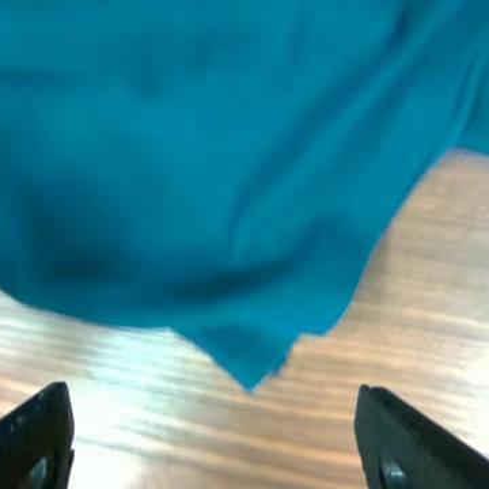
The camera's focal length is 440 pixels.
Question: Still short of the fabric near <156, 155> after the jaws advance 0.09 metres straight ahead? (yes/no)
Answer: Yes.

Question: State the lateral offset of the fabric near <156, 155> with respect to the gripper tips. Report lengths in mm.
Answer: 40 millimetres left, roughly.

